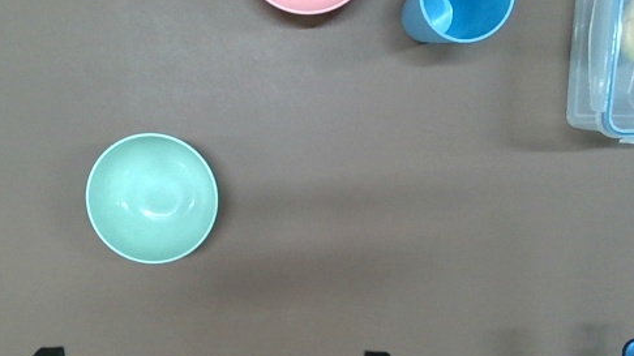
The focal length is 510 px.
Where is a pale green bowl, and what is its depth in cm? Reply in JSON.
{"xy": [151, 198], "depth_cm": 56.1}
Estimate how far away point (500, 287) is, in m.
0.575
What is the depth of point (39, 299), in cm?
58.4
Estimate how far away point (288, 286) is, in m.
0.579
